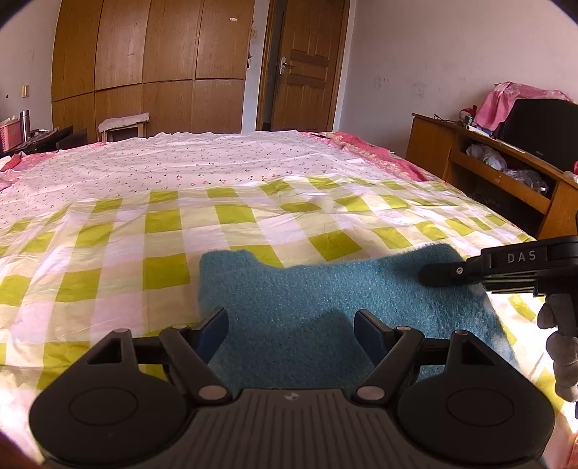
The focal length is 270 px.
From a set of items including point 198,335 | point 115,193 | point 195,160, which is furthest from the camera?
point 195,160

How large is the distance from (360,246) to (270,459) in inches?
13.31

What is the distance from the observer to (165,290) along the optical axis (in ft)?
0.839

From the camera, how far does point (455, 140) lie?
3.802ft

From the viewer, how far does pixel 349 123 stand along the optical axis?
2772mm

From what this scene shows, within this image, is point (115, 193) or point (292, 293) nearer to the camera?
point (292, 293)

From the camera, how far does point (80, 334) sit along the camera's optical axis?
0.614 ft

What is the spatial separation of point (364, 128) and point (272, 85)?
106.2 cm

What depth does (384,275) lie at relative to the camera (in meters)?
0.210

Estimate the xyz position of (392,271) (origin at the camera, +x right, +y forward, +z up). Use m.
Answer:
(0.084, 0.213, -0.017)

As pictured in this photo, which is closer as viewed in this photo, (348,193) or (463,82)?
(348,193)

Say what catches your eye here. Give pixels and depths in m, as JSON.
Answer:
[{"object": "checked bedsheet", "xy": [152, 253], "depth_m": 0.302}]

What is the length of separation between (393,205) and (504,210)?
119.2 centimetres

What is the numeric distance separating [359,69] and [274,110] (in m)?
1.079

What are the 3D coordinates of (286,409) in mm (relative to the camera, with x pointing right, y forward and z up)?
(-1, 55, -37)

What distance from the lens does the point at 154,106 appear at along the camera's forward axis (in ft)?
5.529

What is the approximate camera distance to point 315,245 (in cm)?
36.5

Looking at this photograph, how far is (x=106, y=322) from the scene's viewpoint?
206 mm
